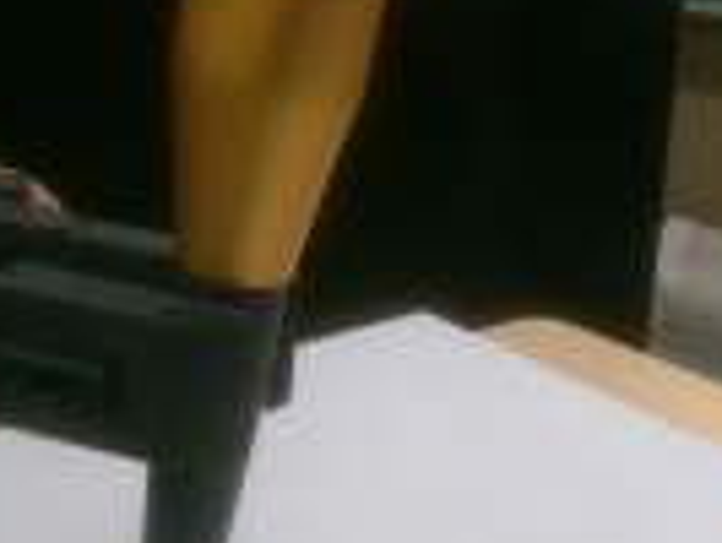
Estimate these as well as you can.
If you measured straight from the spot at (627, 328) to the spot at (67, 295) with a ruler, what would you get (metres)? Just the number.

1.44

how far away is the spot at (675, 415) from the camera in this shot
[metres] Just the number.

0.61

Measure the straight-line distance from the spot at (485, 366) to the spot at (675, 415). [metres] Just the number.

0.10

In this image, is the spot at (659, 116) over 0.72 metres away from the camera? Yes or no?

Yes

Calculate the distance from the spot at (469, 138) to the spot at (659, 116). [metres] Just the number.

0.24

